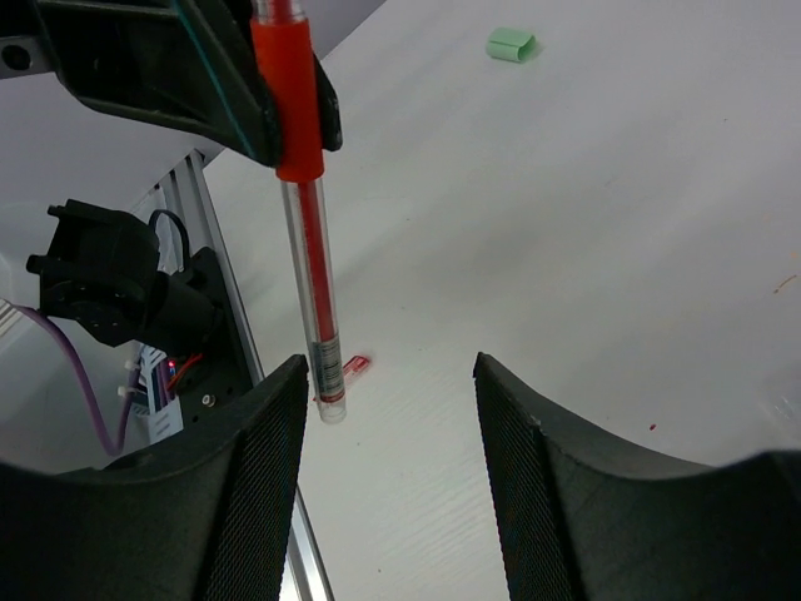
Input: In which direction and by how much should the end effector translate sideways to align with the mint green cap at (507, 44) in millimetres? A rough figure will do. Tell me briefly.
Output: Estimate: 96 millimetres right.
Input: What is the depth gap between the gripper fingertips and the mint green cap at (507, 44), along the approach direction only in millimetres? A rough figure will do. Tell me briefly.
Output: Roughly 347 millimetres.
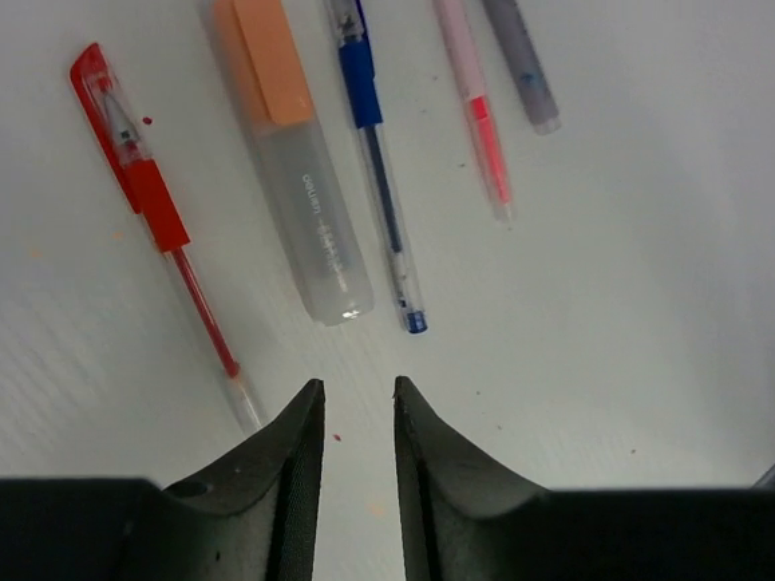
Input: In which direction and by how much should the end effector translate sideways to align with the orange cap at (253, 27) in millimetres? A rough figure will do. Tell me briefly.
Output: Estimate: 33 millimetres left.
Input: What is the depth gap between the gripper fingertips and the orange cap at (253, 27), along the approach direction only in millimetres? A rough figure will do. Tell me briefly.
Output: Roughly 100 millimetres.
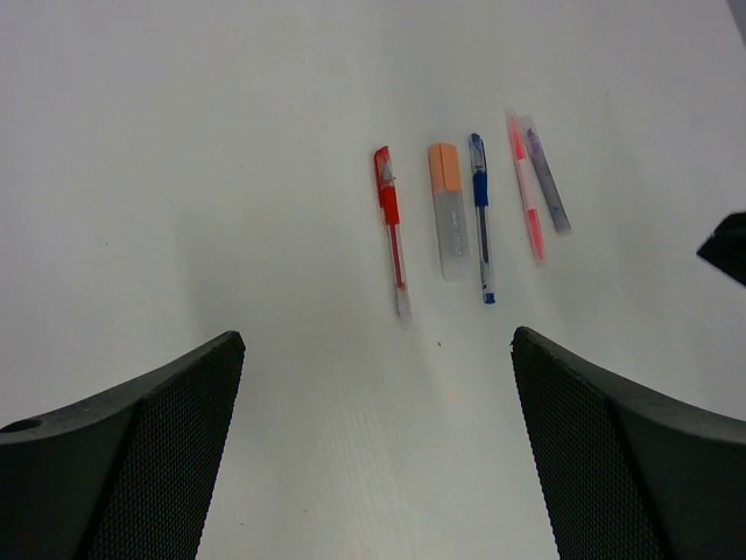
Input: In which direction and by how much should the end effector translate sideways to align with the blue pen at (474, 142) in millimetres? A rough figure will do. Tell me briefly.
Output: Estimate: 86 millimetres right.
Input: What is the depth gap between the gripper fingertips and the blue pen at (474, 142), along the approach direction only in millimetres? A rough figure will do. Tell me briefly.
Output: Roughly 269 millimetres.
